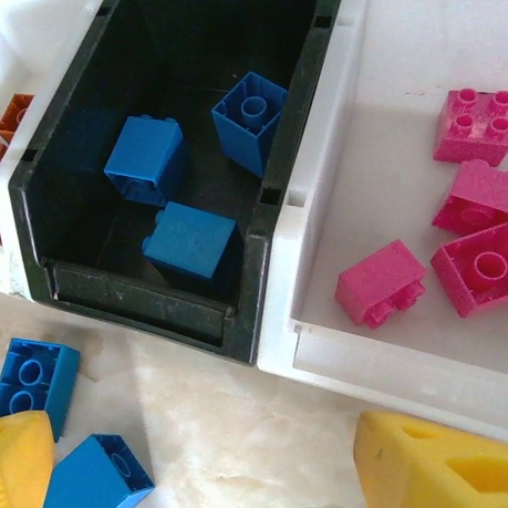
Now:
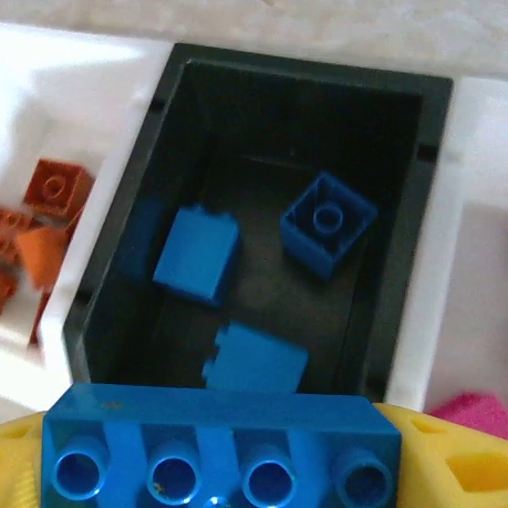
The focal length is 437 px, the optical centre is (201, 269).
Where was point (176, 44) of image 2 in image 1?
out of view
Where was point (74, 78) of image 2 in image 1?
[43, 14]
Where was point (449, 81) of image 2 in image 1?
out of view
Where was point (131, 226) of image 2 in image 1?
[75, 104]
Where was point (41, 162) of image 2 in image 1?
[15, 96]
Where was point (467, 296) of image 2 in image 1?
[390, 185]
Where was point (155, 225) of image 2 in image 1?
[102, 118]
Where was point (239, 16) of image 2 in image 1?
out of view
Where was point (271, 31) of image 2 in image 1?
out of view
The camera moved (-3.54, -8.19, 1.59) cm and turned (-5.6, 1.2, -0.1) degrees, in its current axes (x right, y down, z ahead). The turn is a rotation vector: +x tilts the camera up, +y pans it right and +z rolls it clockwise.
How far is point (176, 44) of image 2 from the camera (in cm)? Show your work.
Same point in image 1: out of view, so can't triangulate
Depth by eye ≈ 19.9 cm
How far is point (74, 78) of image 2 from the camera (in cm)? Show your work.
Same point in image 1: (43, 14)
Lens distortion: small
Without the rotation = (43, 14) rotated by (5.6, -1.2, 0.1) degrees = (22, -50)
Shift in y = -50 − 78 = -128 px
Pixels from centre = -50 − 269 = -319 px
Depth = (focal length × move down − pixels from centre × move ahead) ÷ shift = (437 × (-8.19) − (-319) × 1.59) ÷ (-128) = (-3579.03 − (-507.21)) ÷ (-128) = -3071.82 ÷ (-128) = 24.0 cm
